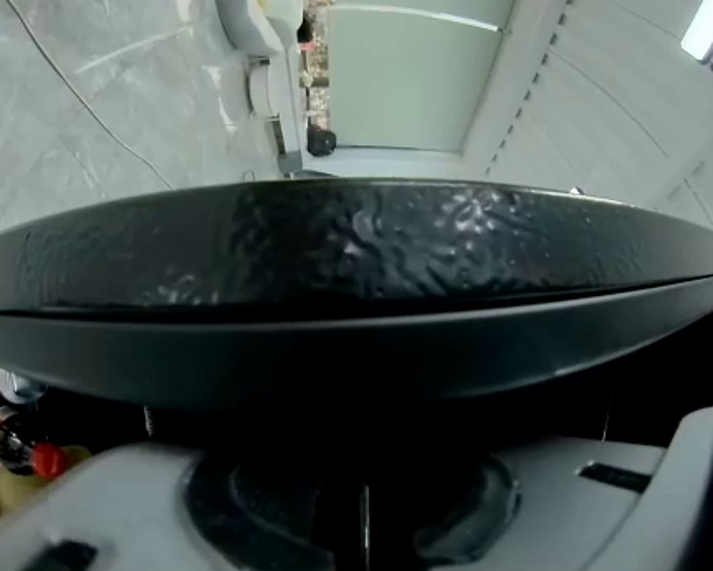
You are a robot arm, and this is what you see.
Estimate the real-world distance between the point at <528, 106> and the point at <296, 149>. Report lengths in metres.
2.76
Seen from the camera, which is farther off, the point at <535, 101> or the point at <475, 134>?
point at <475, 134>
From this vantage point, how far off is the point at <417, 103> (metres)?
2.56
Would you say the point at <387, 171> is behind the point at <296, 149>, depth-wise, from the camera's view? Reply YES or NO.
YES.
Which one is deeper in the image, the point at <516, 139> or the point at <528, 106>?
point at <516, 139>
Tell me how far it is between the point at <475, 134> and the point at <417, 103>. Report lengths in metres.
0.89
what is distance between the point at <387, 171> and the point at <535, 101>
Report lengths in metres.
2.00
